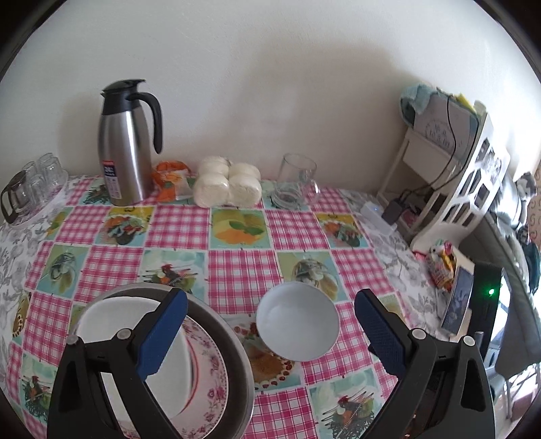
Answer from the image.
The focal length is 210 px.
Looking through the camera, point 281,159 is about 575 mm away.
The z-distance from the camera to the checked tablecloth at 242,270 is 346 mm.
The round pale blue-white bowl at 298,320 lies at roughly 276 mm from the camera.
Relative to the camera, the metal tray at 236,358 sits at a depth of 194 mm.
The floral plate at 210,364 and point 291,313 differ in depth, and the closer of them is the floral plate at 210,364.
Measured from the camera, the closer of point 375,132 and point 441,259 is point 441,259.
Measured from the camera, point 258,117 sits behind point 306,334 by 217 mm.
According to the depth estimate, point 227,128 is 483 mm from the camera.
